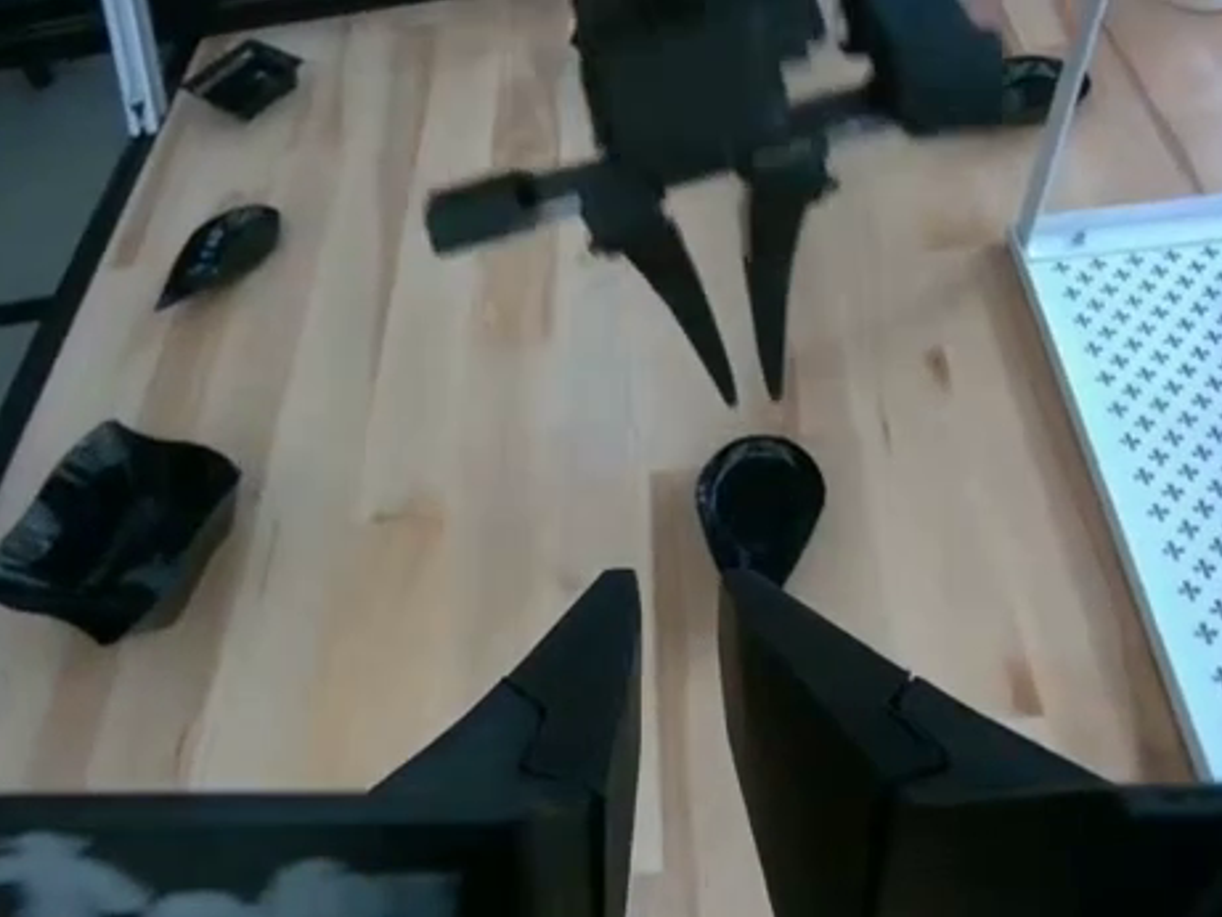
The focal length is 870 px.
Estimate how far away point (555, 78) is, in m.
0.533
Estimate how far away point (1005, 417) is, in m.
0.353
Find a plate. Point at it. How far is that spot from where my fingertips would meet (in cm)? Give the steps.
Where the fingertips would meet: at (697, 621), depth ≈ 10.9 cm
Plate: at (759, 502), depth ≈ 33.5 cm
Ahead = object depth − fingertip depth = 33.5 − 10.9 = 22.6 cm
Right of the fingertips ≈ 4.6 cm
Down from the fingertips ≈ -0.8 cm
Straight-line distance = √(ahead² + right² + down²) = √(22.6² + 4.6² + (-0.8)²) = 23.1 cm
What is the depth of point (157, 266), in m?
0.487
